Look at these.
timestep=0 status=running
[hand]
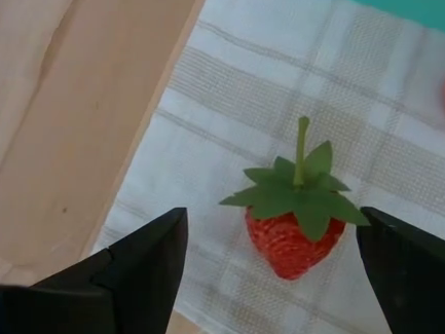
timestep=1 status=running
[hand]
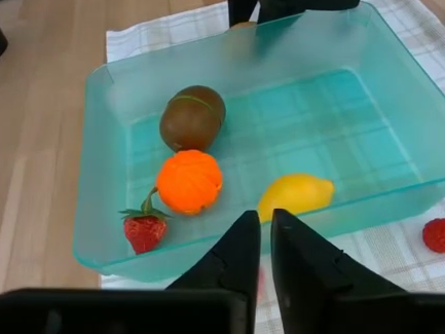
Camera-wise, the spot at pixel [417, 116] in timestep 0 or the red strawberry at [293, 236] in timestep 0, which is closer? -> The red strawberry at [293, 236] in timestep 0 sits closer.
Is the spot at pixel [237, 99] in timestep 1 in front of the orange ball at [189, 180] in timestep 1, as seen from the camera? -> nope
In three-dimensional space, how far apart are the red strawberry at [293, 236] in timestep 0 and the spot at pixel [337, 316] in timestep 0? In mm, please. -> They're about 40 mm apart.
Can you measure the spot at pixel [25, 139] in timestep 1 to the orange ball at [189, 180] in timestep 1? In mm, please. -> Approximately 225 mm.
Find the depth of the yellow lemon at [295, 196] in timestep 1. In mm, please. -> Looks like 224 mm.
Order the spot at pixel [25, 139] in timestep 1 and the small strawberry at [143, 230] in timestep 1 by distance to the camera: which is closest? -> The small strawberry at [143, 230] in timestep 1 sits closer.
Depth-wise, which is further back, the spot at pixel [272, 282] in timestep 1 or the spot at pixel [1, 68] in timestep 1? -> It's the spot at pixel [1, 68] in timestep 1.
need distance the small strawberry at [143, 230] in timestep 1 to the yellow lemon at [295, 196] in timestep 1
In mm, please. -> Close to 112 mm.
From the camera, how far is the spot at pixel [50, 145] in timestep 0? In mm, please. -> That's 133 mm.
